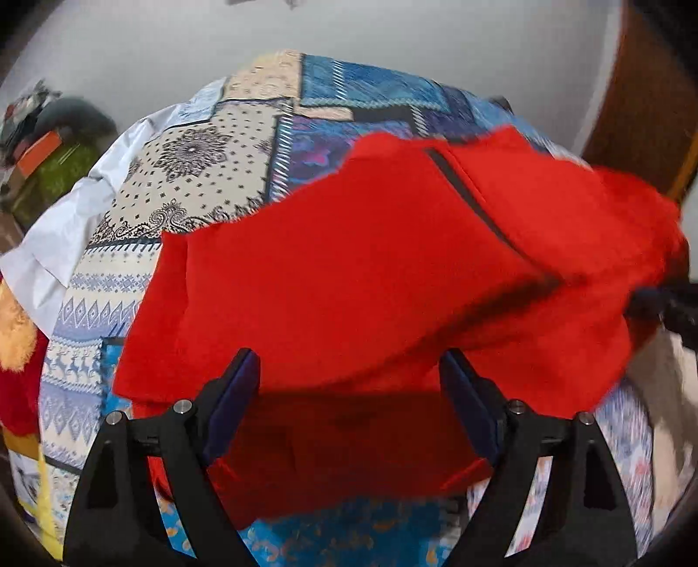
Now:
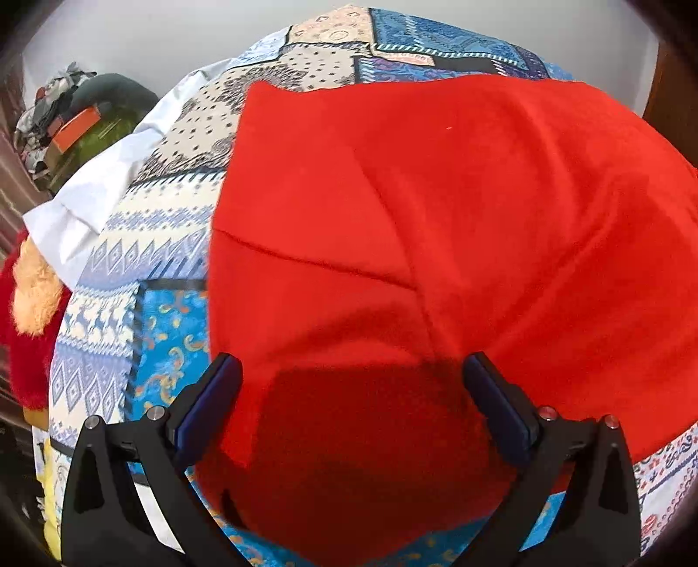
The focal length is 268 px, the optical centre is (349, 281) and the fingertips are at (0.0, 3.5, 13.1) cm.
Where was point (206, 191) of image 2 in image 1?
[146, 260]
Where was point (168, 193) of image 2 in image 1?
[117, 260]
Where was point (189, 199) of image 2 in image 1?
[134, 267]
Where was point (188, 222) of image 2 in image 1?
[134, 288]
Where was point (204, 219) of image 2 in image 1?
[145, 286]
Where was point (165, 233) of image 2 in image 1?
[118, 296]
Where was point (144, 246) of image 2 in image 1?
[102, 306]
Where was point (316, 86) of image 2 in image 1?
[237, 152]
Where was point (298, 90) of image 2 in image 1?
[221, 156]
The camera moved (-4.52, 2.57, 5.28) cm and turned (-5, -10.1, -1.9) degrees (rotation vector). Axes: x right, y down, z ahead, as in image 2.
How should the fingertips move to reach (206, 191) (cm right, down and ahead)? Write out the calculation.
Match in image 1: (146, 260)
Lens distortion: too large to triangulate
Depth ≈ 17.5 cm
Right of the camera ≈ -10.9 cm
Down from the camera ≈ -6.8 cm
Offset = (right, down, depth) - fingertips = (-10.9, -6.8, 17.5) - (0.0, 3.5, 13.1) = (-10.9, -10.3, 4.4) cm
If I closed now, would that point be between the fingertips? no
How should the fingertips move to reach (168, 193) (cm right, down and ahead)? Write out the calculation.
Match in image 1: (117, 260)
Lens distortion: too large to triangulate
Depth ≈ 17.6 cm
Right of the camera ≈ -15.0 cm
Down from the camera ≈ -7.2 cm
Offset = (right, down, depth) - fingertips = (-15.0, -7.2, 17.6) - (0.0, 3.5, 13.1) = (-15.0, -10.7, 4.5) cm
If I closed now, would that point be between the fingertips? no
